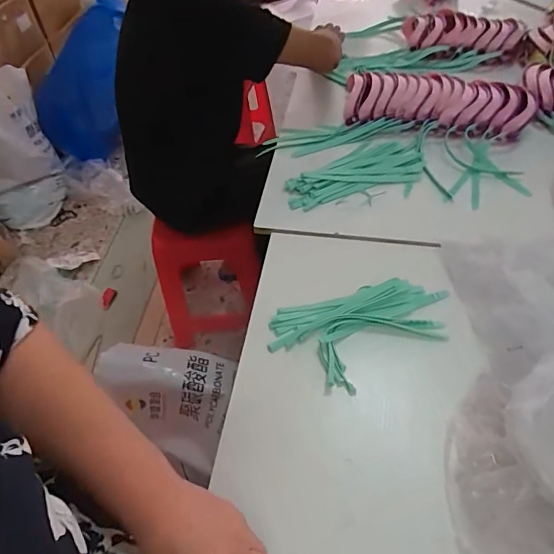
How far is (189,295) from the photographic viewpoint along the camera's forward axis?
1.371 meters

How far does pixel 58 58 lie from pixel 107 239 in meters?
0.907

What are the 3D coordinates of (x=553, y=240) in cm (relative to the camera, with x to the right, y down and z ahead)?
(36.7, -4.9, 57.6)

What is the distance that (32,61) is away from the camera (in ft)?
6.256

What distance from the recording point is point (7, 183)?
5.778ft

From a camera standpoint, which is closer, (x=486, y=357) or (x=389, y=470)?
(x=389, y=470)

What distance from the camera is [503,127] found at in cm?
80.2

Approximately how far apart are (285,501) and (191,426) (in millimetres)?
628

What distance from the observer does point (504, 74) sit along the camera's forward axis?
100.1cm

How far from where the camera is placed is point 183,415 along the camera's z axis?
105.5cm

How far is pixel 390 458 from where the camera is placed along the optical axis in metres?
0.509

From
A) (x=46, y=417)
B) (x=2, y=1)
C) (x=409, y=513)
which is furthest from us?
(x=2, y=1)

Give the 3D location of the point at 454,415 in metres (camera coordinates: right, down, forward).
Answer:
(0.213, 0.166, 0.517)

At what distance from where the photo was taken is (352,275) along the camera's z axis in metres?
0.655

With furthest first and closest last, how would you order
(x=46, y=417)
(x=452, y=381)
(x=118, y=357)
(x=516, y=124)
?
(x=118, y=357)
(x=516, y=124)
(x=452, y=381)
(x=46, y=417)

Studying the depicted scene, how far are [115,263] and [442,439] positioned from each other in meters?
1.478

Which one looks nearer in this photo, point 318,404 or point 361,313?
point 318,404

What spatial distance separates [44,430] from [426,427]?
40.7 centimetres

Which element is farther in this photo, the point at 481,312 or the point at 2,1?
the point at 2,1

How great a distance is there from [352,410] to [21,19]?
205.6 centimetres

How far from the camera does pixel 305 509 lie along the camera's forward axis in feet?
1.600

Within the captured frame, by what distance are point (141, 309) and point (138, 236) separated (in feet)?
1.139

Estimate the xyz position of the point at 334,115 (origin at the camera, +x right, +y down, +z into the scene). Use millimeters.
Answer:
(137, -388, 1035)
